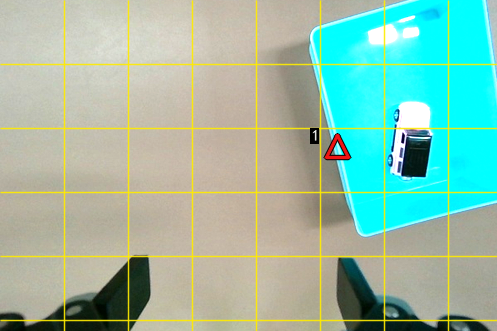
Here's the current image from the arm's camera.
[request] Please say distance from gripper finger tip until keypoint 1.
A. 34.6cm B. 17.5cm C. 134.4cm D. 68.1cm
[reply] A.
